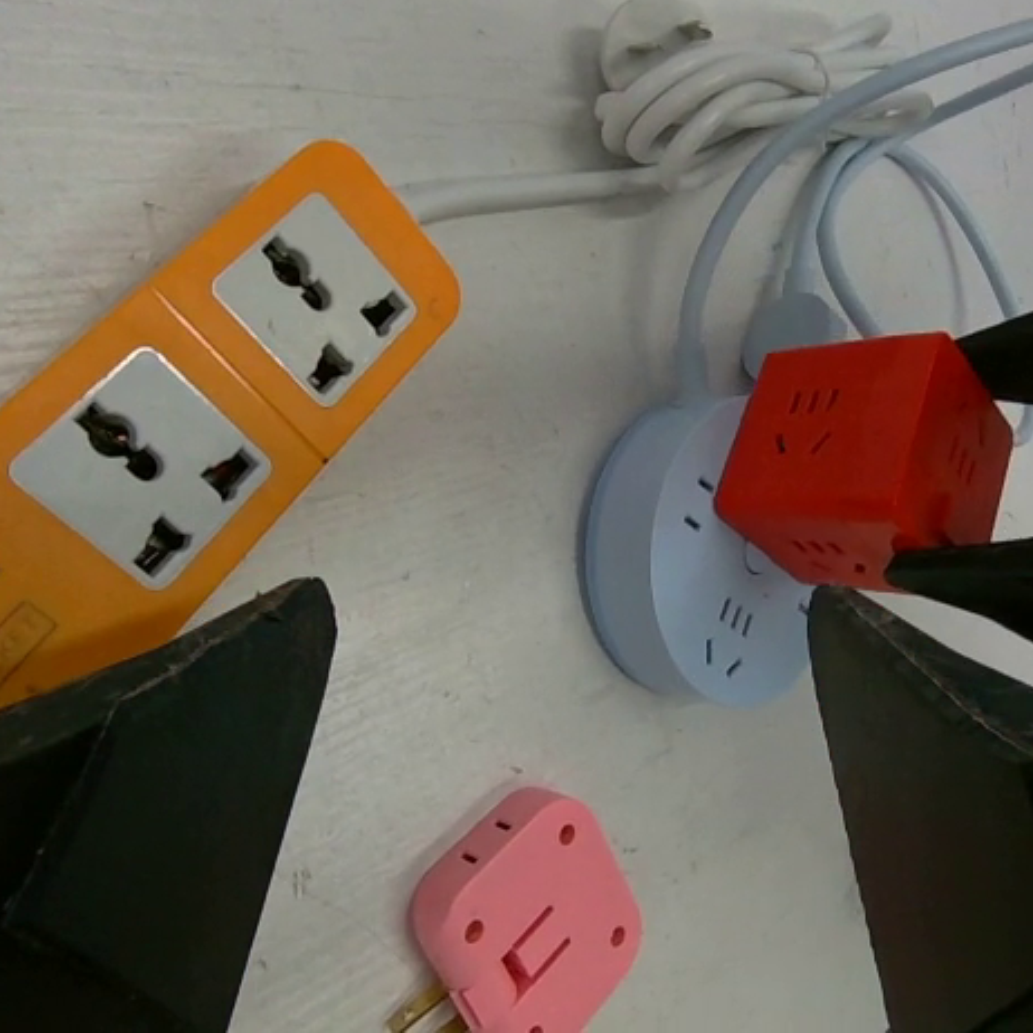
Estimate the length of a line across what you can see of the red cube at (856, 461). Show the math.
Actual size ≈ 8.5 cm
Opposite edges: (727, 461), (1007, 461)
Size in the image = 1007 - 727 = 280 px
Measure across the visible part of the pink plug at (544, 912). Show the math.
Actual size ≈ 6.0 cm
Opposite edges: (436, 974), (619, 870)
Size in the image = sqrt((619 - 436)^2 + (974 - 870)^2) = 210 px
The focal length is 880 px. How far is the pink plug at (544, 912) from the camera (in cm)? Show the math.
Distance = focal length * actual size / size in the image = 880 * 6.0 / 210 = 25.1 cm
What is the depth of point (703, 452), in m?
0.264
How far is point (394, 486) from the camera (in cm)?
23.0
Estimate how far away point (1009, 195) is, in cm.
48.3
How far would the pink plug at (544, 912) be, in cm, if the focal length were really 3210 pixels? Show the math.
Distance = focal length * actual size / size in the image = 3210 * 6.0 / 210 = 91.7 cm
